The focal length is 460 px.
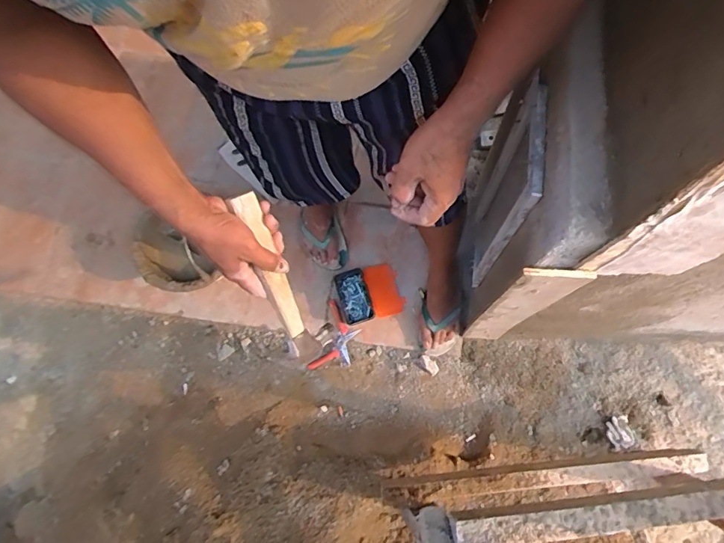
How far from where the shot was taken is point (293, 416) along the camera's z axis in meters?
1.22

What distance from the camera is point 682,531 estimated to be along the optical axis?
1.20 meters

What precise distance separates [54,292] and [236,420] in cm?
61.3

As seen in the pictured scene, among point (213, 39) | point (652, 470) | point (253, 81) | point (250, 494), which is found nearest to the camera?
point (213, 39)

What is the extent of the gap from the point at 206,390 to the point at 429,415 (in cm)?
60.0

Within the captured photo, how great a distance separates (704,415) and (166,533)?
54.39 inches

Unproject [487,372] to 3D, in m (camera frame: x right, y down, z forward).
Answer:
(0.347, 0.279, 1.250)

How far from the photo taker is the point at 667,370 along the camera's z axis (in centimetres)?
120.4

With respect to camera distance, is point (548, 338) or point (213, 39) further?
point (548, 338)

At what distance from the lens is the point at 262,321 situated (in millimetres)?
1322

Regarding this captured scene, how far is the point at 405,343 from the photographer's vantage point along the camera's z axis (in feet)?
4.13

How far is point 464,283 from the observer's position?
1.24 m

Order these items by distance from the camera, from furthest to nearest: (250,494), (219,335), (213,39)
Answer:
(219,335) > (250,494) > (213,39)

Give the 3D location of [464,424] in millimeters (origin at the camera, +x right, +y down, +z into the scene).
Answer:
(272, 404, 1206)

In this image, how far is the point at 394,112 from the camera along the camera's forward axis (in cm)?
60.0

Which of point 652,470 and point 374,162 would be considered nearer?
point 374,162

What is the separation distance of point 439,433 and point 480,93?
957 mm

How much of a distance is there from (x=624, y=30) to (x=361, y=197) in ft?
2.98

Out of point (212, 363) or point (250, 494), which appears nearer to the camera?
point (250, 494)

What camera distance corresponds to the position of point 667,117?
38.1cm

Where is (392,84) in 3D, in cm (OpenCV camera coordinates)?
(3.8, -22.5, 55.7)

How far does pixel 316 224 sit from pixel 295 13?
1.00m

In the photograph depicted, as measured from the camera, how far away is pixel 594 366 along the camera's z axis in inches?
48.40
